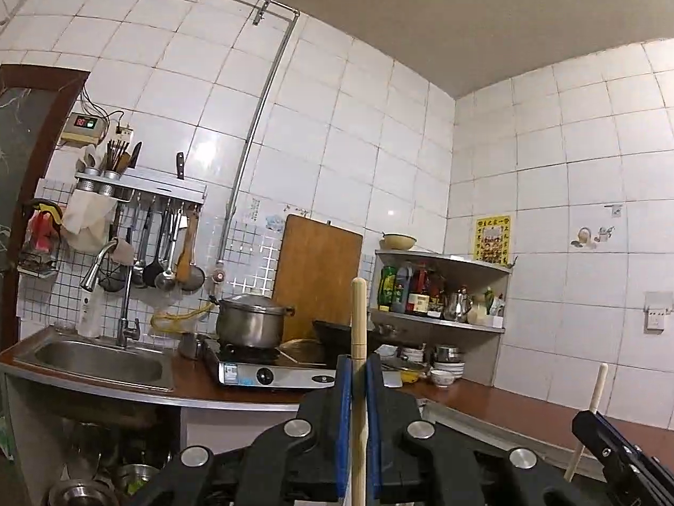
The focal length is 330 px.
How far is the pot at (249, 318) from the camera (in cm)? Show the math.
Physical size ≈ 22.8 cm
Opposite edges: (218, 315), (283, 325)
Size in the image = sqrt((283 - 218)^2 + (325 - 315)^2) = 66 px
Depth = focal length * physical size / size in the image = 330 * 22.8 / 66 = 114.0 cm
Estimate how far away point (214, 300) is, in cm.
125.2
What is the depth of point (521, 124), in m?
1.677
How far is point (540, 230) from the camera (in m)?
1.529
